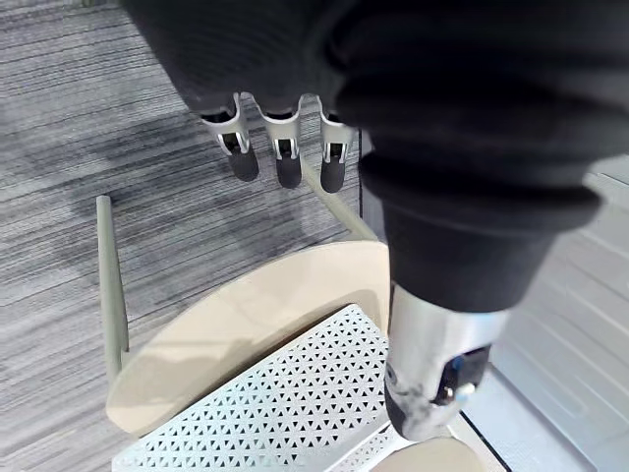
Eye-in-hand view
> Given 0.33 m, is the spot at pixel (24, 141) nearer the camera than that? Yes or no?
No
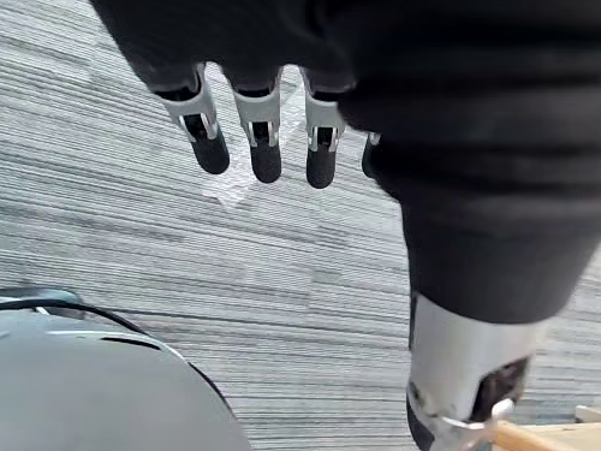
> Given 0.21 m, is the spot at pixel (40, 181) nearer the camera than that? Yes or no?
No
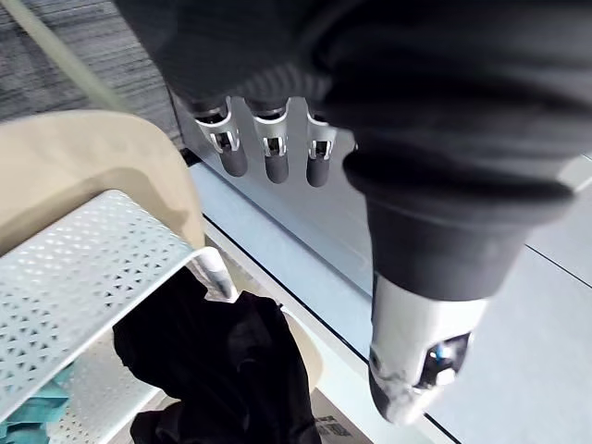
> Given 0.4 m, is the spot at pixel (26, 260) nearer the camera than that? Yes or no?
Yes
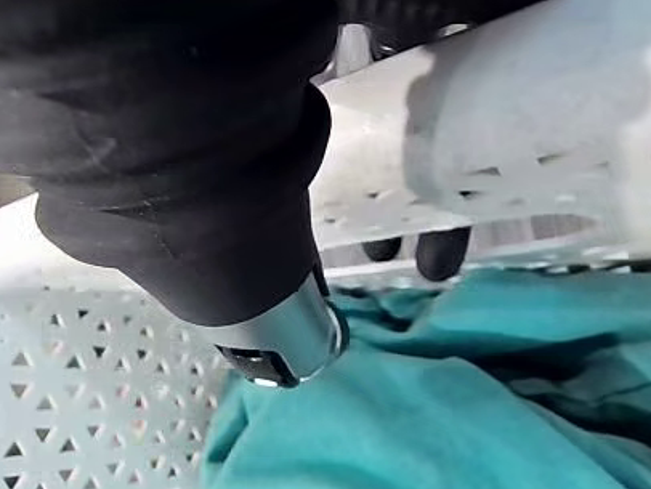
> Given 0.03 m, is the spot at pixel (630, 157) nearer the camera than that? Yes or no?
No
